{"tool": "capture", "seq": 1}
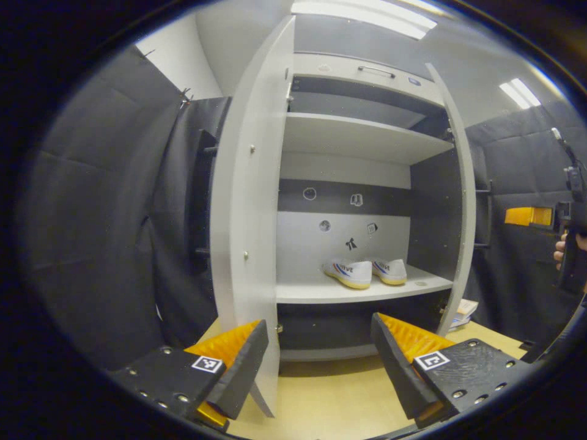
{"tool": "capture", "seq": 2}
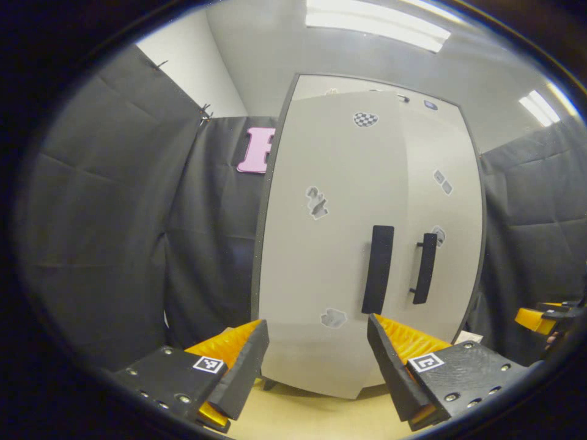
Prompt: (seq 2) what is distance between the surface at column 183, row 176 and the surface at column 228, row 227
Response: 45.9 centimetres

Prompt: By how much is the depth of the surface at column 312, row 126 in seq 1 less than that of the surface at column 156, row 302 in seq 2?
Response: 30.1 centimetres

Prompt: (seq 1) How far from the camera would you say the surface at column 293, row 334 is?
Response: 50.1 centimetres

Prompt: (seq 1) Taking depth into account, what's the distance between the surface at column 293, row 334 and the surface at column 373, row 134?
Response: 71.0 centimetres

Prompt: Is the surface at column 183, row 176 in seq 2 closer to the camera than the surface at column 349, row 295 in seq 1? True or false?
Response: false

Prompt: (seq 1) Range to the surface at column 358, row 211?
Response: 68.9 centimetres

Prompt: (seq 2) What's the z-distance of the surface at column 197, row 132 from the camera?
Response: 105.1 centimetres

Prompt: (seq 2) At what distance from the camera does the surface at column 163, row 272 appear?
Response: 86.1 centimetres

